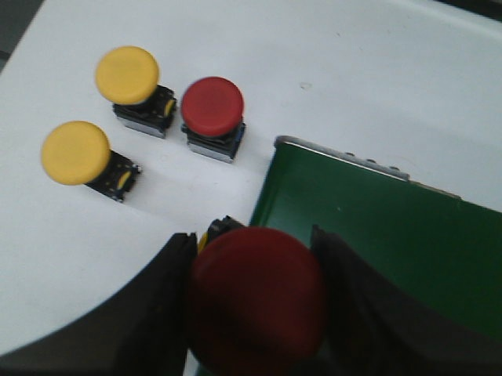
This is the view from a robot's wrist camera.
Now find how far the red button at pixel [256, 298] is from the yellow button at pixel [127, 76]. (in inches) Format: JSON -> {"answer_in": 7.1}
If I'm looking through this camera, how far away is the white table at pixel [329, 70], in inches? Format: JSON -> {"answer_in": 12.5}
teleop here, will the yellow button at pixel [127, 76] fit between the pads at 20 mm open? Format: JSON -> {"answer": false}
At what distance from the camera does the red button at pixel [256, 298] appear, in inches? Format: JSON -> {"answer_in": 3.9}
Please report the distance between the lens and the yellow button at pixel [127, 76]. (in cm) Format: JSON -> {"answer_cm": 23.3}
